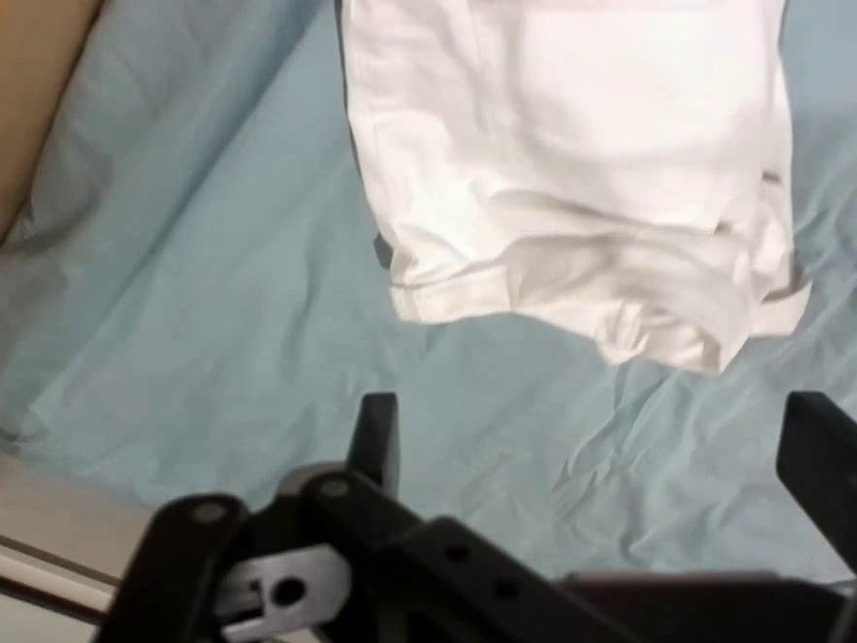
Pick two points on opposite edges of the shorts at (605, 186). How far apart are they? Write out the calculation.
Real span: about 26.7 cm
Opposite edges: (364, 186), (790, 186)
Span in pixels = 790 - 364 = 426 px
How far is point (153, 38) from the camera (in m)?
0.391
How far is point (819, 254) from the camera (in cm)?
50.3
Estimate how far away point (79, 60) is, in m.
0.409
